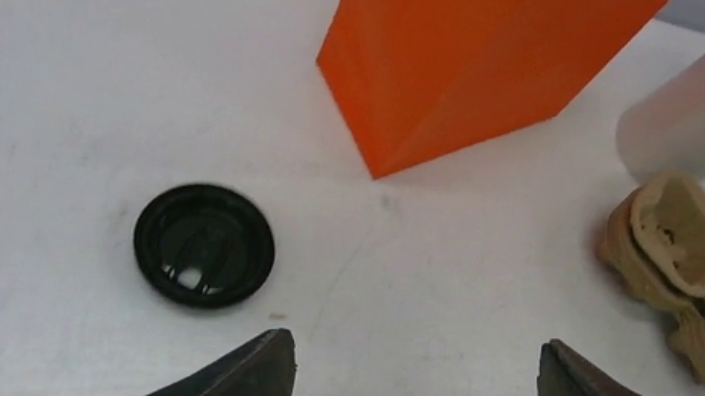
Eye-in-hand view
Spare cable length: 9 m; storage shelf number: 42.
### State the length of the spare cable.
9 m

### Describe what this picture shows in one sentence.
A robot gripper's dark fingertips are over a pale surface holding a round black lid, an orange angular object, a brown molded piece that looks like egg-carton cardboard, and a whitish object at the right edge.

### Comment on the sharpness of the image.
Slightly soft and grainy

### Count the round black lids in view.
One

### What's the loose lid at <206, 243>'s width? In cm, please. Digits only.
8.8

